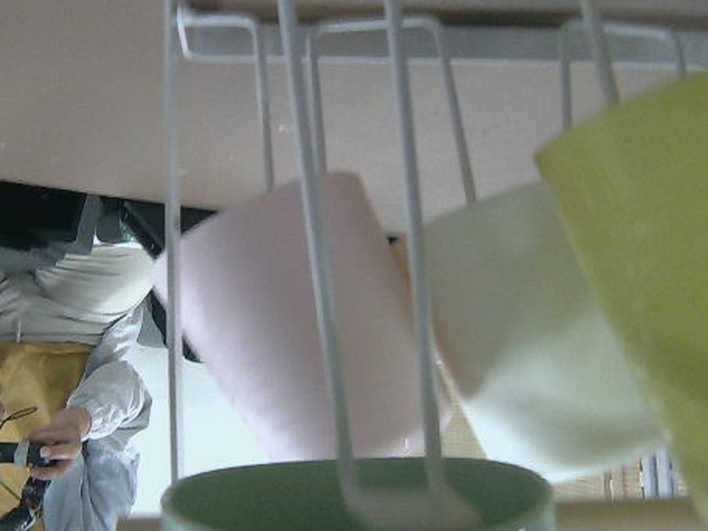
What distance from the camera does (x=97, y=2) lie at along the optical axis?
0.239 meters

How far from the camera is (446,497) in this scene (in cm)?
14.5

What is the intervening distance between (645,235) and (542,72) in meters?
0.199

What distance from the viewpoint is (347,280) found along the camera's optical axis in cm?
20.1

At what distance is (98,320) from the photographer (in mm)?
1470

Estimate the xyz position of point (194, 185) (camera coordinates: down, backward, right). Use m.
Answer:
(-0.053, -0.469, -0.105)

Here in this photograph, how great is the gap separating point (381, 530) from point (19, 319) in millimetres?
1400

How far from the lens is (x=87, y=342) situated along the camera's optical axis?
148.8 centimetres

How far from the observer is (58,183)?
0.451 metres

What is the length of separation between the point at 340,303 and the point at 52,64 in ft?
0.565

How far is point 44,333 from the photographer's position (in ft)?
4.609

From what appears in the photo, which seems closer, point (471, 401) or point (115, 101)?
point (471, 401)

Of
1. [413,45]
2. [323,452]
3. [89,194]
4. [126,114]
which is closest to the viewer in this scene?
[323,452]

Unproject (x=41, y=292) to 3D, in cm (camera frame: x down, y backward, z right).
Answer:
(5.3, -137.7, -61.3)

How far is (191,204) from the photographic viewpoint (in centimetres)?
51.4

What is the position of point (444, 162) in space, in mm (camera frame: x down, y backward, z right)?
(-62, -439, 54)

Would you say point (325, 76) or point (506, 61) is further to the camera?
point (325, 76)

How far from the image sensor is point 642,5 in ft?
0.858

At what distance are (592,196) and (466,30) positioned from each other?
0.149 metres

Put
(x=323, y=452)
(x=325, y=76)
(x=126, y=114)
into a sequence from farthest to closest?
(x=126, y=114) > (x=325, y=76) > (x=323, y=452)

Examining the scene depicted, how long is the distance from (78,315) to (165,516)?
4.575ft

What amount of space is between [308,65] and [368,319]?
12.3 centimetres

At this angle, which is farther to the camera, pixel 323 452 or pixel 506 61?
pixel 506 61
